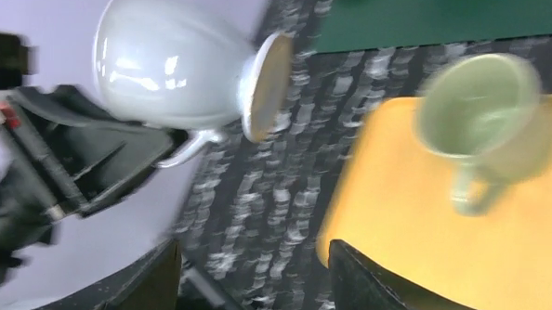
Printed on a clear overhead transparency and flipped over, which side of the mug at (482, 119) would the handle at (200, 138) show up on, right or left?
a) right
b) left
a
Which side edge of the image, right or left, would the mug reach first if pushed sideways along the shortest route out?
a) left
b) right
b
